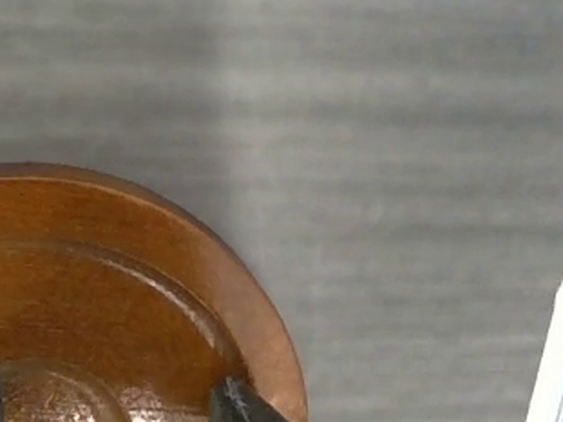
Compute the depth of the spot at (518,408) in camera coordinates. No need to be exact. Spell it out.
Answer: Nineteen centimetres.
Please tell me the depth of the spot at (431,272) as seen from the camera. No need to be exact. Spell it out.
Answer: Seventeen centimetres.
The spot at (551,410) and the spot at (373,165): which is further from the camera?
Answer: The spot at (551,410).
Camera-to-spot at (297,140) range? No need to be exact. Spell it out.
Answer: Fifteen centimetres.
